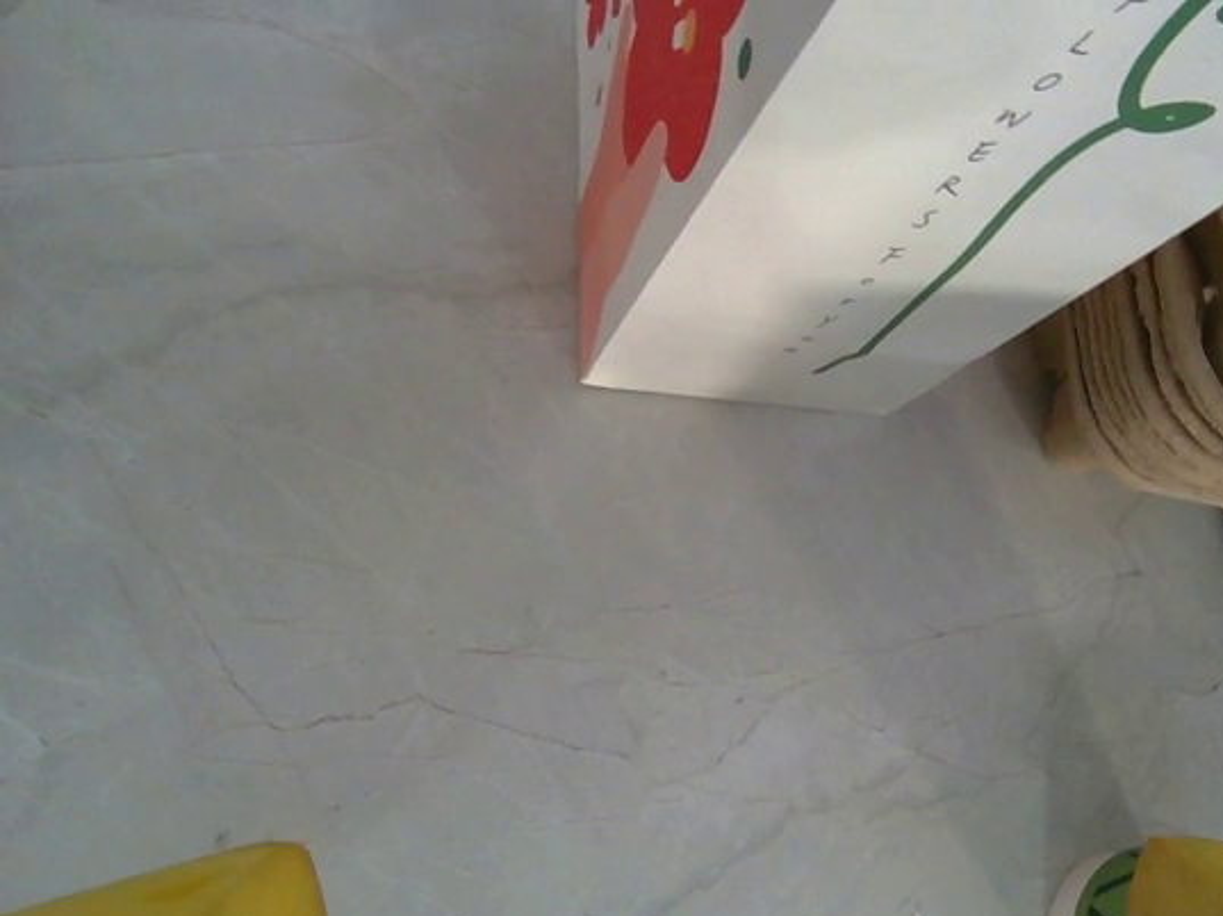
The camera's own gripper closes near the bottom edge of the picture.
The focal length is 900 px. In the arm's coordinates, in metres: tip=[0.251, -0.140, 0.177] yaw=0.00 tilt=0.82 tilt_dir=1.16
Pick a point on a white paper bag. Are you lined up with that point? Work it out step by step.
White paper bag: at (980, 160)
Where the gripper would land if lowered straight down: (478, 841)
Error right in the picture: about 0.066 m
Error up in the picture: about 0.130 m
Picture right, in the arm's axes = (cos(yaw), sin(yaw)) = (cos(0.00), sin(0.00)) = (1.000, 0.000)
Picture up, in the arm's axes = (-sin(yaw), cos(yaw)) = (0.000, 1.000)
Move = error right * picture right + error up * picture up = 0.066 * (1.000, 0.000) + 0.130 * (0.000, 1.000) = (0.066, 0.130) m
New position = tip + move = (0.251, -0.140) + (0.066, 0.130) = (0.317, -0.010) m
Length of the move = sqrt(0.066^2 + 0.130^2) = 0.146 m
Lined up (within 0.02 m)? 0.146 >= 0.02, so no
